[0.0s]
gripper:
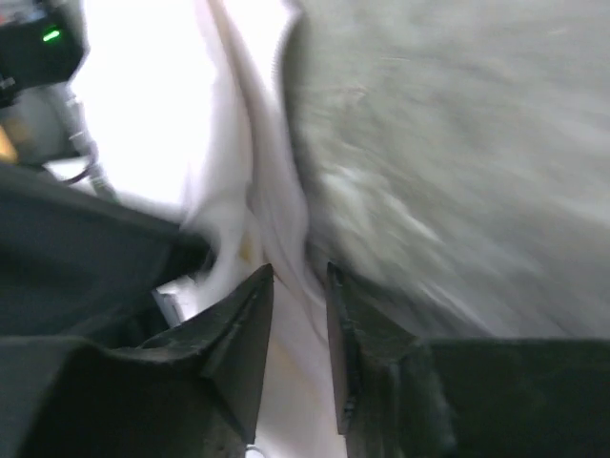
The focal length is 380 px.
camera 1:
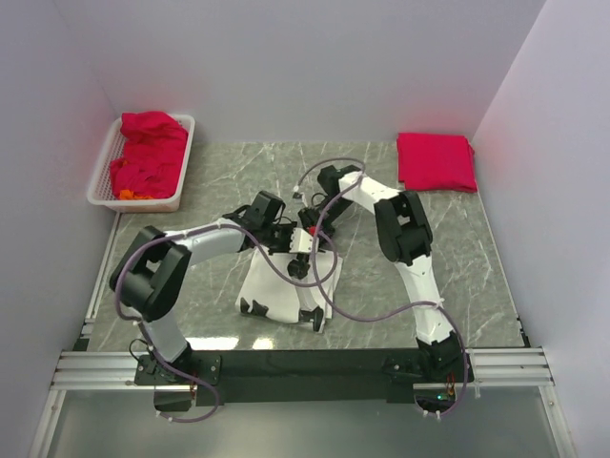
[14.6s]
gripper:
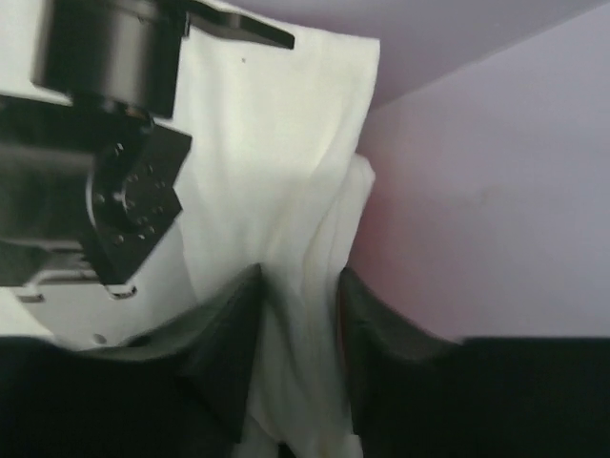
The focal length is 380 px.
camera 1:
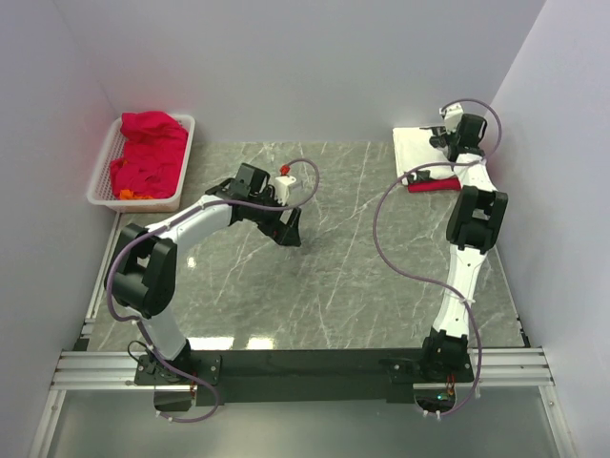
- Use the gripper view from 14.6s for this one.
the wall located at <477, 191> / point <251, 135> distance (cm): 10.5
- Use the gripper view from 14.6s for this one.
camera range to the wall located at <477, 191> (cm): 17.1
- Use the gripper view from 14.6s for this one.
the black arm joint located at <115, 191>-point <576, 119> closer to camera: black arm joint located at <115, 191>
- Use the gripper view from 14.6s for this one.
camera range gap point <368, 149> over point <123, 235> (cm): 11.8
